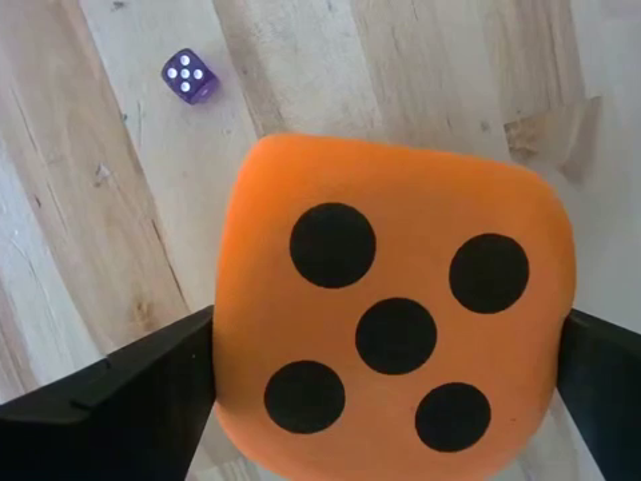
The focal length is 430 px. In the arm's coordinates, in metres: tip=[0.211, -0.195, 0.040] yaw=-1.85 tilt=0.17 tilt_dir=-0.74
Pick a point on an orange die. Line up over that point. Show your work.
Orange die: at (393, 340)
Spot straight below the gripper: (388, 319)
Offset right in the picture ≈ -0.002 m
Offset up in the picture ≈ 0.003 m
Picture right, in the arm's axes = (cos(yaw), sin(yaw)) = (cos(-1.85), sin(-1.85)) = (-0.276, -0.961)
Picture up, in the arm's axes = (-sin(yaw), cos(yaw)) = (0.961, -0.276)
Move = offset right × picture right + offset up × picture up = -0.002 × (-0.276, -0.961) + 0.003 × (0.961, -0.276) = (0.003, 0.001) m
Target = tip + move = (0.211, -0.195) + (0.003, 0.001) = (0.214, -0.194) m
Distance to move = √(0.003² + 0.001²) = 0.003 m
Already lined up (within 0.02 m)? 0.003 < 0.02, so yes
